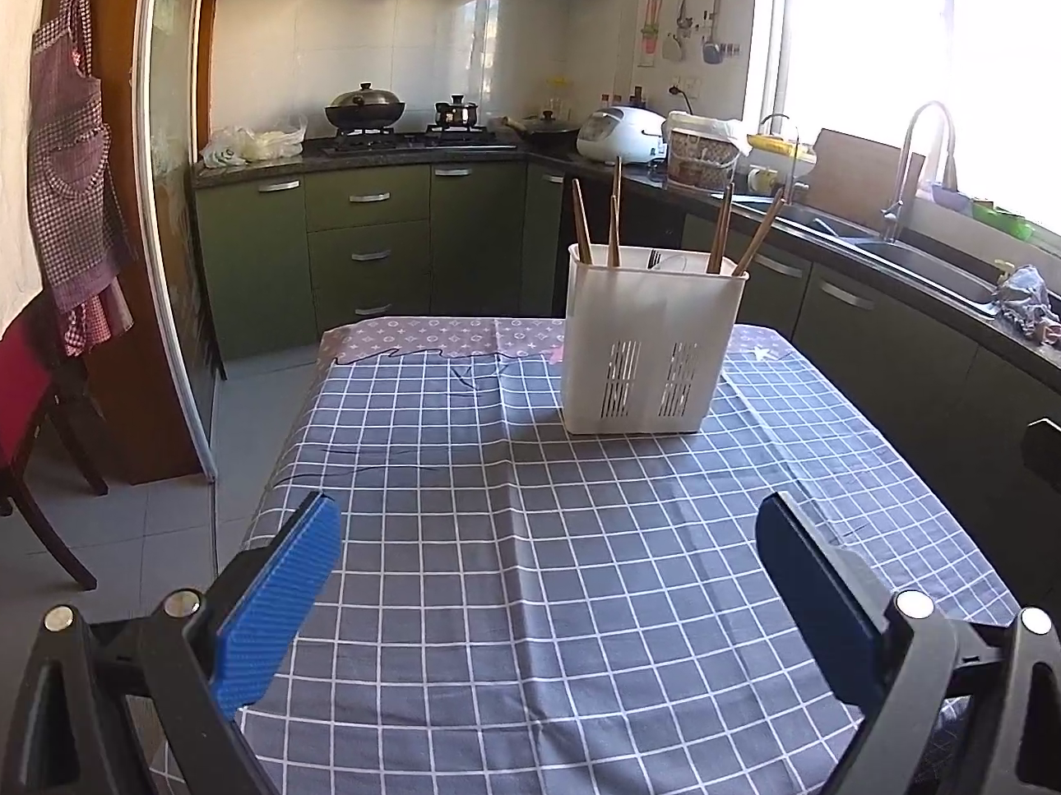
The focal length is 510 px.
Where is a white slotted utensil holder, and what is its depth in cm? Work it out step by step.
Location: (651, 346)
Edge pixels: (564, 337), (726, 348)
Size in the image = sqrt((726 - 564)**2 + (348 - 337)**2) = 162 px
Actual size ~ 14.0 cm
Depth = focal length * actual size / size in the image = 510 * 14.0 / 162 = 44.1 cm
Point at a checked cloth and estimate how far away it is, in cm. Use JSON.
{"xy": [552, 560], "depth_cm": 32.1}
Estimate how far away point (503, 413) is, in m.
0.466
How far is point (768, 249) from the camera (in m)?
1.046
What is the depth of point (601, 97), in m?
2.118
